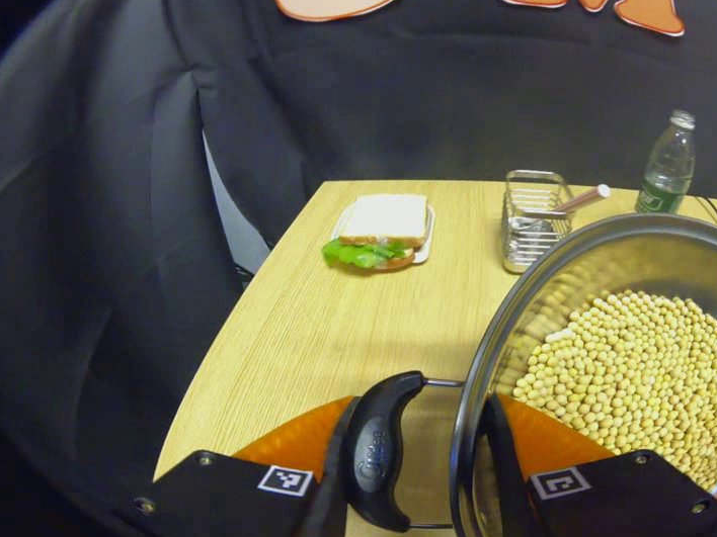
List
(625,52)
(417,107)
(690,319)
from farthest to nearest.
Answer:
1. (417,107)
2. (625,52)
3. (690,319)

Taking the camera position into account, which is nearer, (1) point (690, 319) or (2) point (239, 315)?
(1) point (690, 319)

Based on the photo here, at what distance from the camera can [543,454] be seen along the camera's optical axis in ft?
0.236

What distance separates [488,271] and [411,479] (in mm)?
260

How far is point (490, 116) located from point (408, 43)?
19.2 cm

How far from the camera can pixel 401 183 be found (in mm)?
532

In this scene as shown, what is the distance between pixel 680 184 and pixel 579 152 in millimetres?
240

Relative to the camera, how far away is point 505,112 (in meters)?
0.411

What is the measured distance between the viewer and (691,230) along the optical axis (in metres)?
0.118

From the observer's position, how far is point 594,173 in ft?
1.399

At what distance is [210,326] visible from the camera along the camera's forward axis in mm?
645

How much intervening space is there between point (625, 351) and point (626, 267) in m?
0.064

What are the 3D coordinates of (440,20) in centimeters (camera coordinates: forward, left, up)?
(32.6, -9.7, 41.3)

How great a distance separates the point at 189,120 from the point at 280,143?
0.201 meters

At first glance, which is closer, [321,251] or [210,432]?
[210,432]

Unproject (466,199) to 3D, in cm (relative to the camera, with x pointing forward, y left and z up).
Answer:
(46.2, -16.4, 12.0)

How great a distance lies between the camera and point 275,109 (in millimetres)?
549

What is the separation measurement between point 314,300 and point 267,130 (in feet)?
1.416

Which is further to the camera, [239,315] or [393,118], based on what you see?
[393,118]

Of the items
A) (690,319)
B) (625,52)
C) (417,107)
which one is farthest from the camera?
(417,107)

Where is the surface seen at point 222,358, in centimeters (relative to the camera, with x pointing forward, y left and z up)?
(31.8, 15.2, -11.2)

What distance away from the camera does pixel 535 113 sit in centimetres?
38.9

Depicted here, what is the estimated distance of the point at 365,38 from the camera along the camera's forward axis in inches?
15.35
